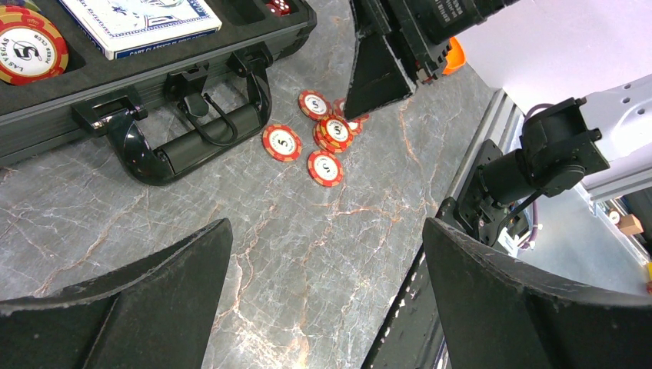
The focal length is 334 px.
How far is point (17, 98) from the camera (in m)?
0.17
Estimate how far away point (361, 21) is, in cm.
26.2
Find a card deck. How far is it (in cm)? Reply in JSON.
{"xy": [142, 18], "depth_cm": 22.0}
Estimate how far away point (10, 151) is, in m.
0.18
